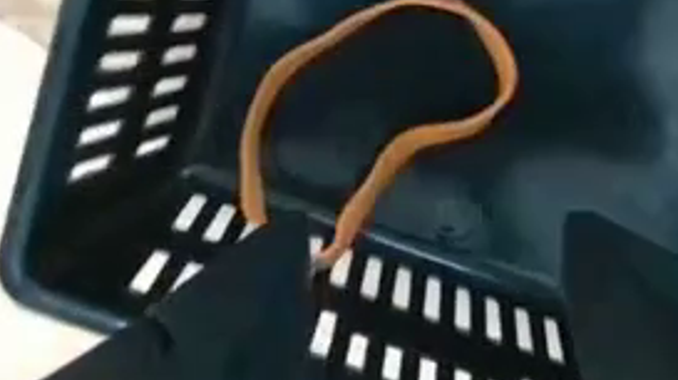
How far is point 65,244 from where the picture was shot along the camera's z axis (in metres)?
0.148

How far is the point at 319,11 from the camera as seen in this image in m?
0.174

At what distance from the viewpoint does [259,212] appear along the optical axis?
18.0 cm

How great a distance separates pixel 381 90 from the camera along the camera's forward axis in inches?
6.99

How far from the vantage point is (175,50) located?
163 mm

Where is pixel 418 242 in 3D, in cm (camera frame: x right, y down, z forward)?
(1.8, 1.2, 18.6)

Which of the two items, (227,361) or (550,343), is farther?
(550,343)

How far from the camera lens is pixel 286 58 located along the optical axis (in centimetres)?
17.5

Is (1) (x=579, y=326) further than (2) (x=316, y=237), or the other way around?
(2) (x=316, y=237)

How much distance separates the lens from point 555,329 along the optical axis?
0.594 ft

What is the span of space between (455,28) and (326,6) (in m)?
0.029

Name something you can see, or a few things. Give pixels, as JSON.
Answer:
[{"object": "orange band", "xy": [376, 127]}]

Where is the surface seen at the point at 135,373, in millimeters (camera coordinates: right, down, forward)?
(-16, 14, 65)

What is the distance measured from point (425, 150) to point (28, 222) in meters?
0.084

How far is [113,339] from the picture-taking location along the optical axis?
0.235 feet

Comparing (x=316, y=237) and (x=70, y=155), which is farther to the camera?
(x=316, y=237)

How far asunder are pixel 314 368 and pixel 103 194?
0.052 metres

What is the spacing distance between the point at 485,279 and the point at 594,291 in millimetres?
90
